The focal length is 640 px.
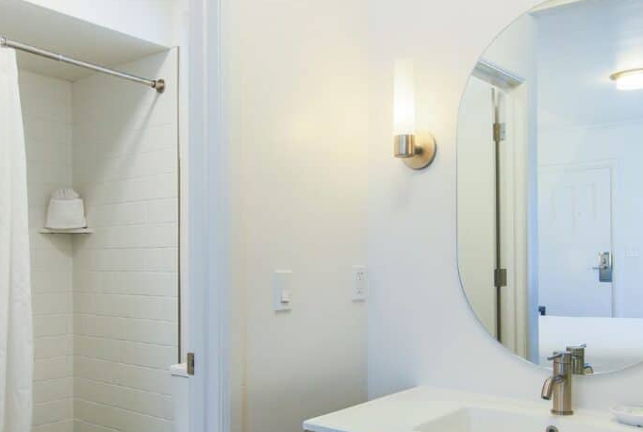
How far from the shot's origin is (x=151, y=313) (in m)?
2.92

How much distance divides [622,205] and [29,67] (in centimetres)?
279

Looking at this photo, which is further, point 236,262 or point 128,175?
point 128,175

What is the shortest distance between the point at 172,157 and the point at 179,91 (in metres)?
0.29

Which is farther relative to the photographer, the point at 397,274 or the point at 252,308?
the point at 397,274

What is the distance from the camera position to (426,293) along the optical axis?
1.93 m

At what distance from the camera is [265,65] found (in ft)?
5.70

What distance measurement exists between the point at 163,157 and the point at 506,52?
1.66 metres

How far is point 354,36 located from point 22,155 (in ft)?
4.72

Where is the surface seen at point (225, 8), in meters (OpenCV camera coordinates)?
(-0.24, -0.53, 1.64)

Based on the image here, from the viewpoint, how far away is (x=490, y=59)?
5.97 ft

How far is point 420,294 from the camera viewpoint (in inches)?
76.5

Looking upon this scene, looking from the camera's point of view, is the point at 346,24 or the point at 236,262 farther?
the point at 346,24

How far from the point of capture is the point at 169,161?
286 centimetres

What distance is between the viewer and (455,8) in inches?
74.8

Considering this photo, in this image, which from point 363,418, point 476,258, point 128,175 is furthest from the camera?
point 128,175

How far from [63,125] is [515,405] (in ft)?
8.89

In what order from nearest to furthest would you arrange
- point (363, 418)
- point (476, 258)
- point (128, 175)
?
point (363, 418) < point (476, 258) < point (128, 175)

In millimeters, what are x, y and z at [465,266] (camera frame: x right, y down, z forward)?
(415, 146, 1840)

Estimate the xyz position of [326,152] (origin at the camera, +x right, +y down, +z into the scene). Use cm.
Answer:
(2, -19, 193)

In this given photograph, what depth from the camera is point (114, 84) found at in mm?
3143

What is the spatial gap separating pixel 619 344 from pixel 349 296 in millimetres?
781

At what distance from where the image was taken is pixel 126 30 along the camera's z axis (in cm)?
270
